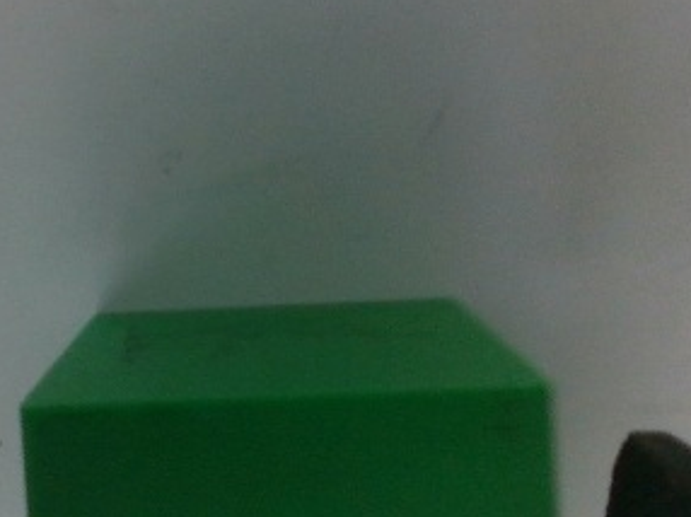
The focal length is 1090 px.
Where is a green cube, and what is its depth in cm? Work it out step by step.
Position in the image: (291, 506)
Edge pixels: (27, 499), (551, 479)
Size in the image = √((551 - 27)² + (499 - 479)²) = 524 px
Real size ≈ 5.2 cm
Depth = focal length · real size / size in the image = 1090 · 5.2 / 524 = 10.8 cm
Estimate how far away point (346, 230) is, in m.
0.152
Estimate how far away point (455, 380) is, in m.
0.109
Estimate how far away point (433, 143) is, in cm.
15.0
